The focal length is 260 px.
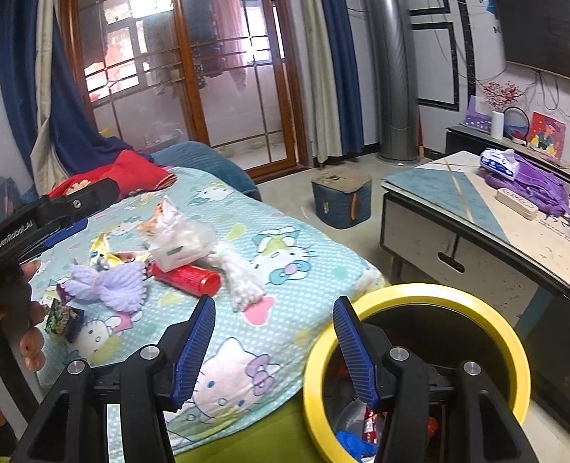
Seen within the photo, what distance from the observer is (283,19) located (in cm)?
165.2

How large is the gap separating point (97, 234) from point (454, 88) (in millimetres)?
2521

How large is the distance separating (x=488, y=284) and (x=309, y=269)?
617 millimetres

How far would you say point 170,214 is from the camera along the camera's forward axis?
1.194ft

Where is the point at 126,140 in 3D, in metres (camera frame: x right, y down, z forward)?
(-1.151, -0.674, 1.599)

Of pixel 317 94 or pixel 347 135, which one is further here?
pixel 347 135

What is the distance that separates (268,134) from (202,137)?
59.3 cm

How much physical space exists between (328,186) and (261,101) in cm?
116.2

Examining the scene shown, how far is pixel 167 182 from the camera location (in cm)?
62.1

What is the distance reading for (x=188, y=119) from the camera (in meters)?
1.763

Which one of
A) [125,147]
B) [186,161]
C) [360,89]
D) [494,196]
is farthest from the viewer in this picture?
[360,89]

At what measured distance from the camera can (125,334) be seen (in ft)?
0.751

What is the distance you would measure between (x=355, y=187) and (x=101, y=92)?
181.7 cm

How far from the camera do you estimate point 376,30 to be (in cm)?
168.6

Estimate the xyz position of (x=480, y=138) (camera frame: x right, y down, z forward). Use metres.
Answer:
(1.305, -0.618, 1.309)

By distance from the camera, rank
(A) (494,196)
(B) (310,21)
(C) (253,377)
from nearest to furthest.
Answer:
(C) (253,377), (A) (494,196), (B) (310,21)

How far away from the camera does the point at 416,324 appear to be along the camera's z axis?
33.1 cm

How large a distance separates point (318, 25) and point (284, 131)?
0.987 meters

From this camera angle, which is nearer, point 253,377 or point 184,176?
point 253,377

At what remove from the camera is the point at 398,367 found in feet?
0.224

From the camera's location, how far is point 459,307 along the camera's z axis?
0.938 feet

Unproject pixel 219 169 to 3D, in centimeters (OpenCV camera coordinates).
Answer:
(-26.9, -25.7, 104.0)
